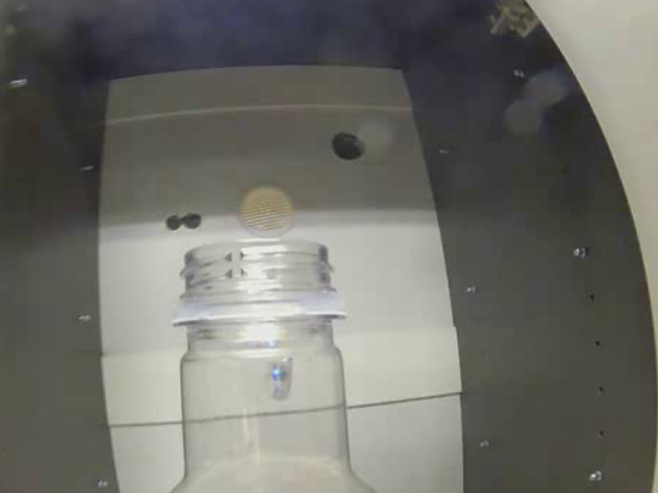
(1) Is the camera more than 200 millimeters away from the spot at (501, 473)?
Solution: Yes.
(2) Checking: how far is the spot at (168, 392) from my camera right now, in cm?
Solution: That's 36.2 centimeters.
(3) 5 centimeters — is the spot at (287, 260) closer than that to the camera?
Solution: No.
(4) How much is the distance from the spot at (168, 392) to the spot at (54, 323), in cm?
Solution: Roughly 13.1 centimeters.
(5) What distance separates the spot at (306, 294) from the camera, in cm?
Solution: I'd estimate 9.6 centimeters.
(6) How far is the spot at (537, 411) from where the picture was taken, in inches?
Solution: It's about 11.4 inches away.
